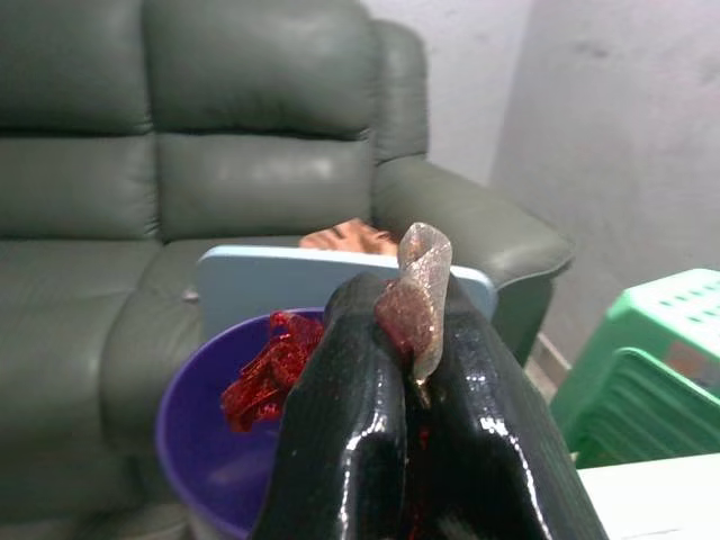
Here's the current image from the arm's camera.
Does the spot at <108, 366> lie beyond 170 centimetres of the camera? Nope
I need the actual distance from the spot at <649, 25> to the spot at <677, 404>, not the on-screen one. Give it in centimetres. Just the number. 82.5
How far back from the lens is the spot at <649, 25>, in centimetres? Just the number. 97.8
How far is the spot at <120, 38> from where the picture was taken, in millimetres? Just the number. 1006
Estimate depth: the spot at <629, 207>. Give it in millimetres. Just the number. 1028
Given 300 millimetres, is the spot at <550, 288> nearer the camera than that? Nope
